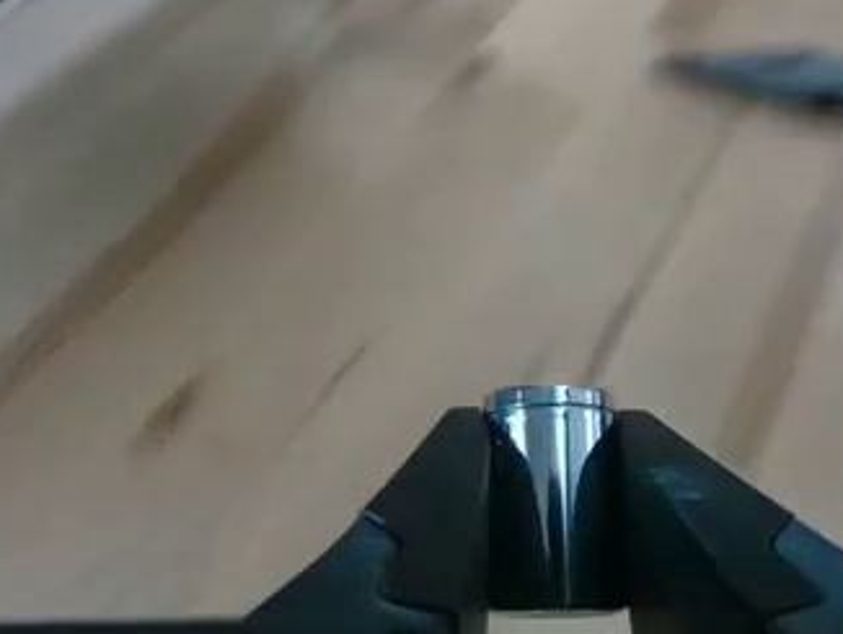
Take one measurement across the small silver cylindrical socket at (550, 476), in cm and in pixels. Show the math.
True size ~ 2.4 cm
Edges: (547, 385), (555, 608)
Apparent size = sqrt((555 - 547)**2 + (608 - 385)**2) = 223 px
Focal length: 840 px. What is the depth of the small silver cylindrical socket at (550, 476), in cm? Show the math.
Distance = focal length * true size / apparent size = 840 * 2.4 / 223 = 9.0 cm
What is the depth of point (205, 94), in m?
0.261
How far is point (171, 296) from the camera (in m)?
0.217
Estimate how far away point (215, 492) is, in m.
0.188
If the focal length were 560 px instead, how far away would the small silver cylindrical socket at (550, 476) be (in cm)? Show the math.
Distance = focal length * true size / apparent size = 560 * 2.4 / 223 = 6.0 cm
